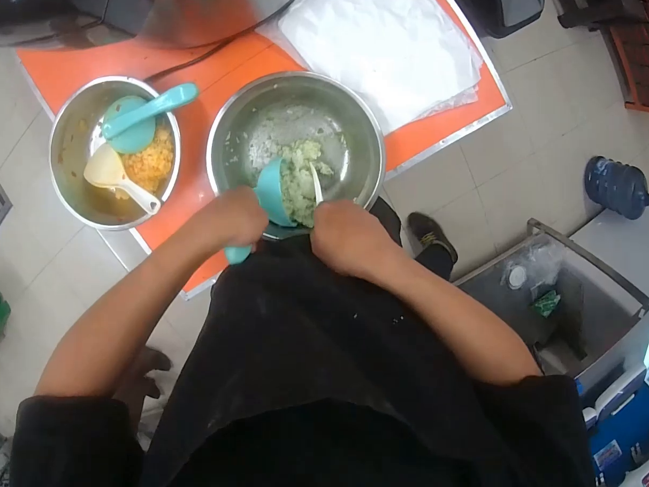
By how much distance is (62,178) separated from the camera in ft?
1.346

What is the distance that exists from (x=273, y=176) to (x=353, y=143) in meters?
0.134

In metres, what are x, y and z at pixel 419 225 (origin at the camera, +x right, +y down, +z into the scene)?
(0.401, -0.079, 1.345)

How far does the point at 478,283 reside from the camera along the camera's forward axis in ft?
4.722

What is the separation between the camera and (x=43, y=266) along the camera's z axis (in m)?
1.260

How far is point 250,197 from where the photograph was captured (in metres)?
0.352

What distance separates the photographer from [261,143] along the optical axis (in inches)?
18.87

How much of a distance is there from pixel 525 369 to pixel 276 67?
19.62 inches

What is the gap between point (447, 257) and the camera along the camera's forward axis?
4.353 feet

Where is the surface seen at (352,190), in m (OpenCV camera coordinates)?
(0.042, -0.078, 0.482)

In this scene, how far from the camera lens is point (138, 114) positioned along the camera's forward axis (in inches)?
14.99

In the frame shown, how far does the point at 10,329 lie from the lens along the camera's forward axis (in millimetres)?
1353

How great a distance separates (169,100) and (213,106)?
0.090 m

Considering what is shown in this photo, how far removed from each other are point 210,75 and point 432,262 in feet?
3.625

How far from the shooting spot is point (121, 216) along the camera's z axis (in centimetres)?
45.8

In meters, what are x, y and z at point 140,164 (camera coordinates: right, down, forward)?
(-0.285, -0.133, 0.453)
